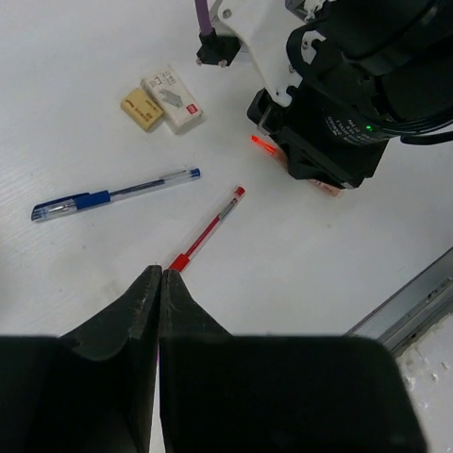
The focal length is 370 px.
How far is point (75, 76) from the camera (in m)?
0.325
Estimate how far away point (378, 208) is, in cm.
37.4
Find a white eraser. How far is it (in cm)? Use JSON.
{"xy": [174, 97], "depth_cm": 32.6}
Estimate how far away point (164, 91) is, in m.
0.324
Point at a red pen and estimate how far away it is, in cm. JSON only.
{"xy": [207, 229], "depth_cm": 32.4}
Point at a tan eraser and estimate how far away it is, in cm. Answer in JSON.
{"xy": [142, 108], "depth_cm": 32.2}
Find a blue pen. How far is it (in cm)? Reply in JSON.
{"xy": [117, 192], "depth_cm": 31.4}
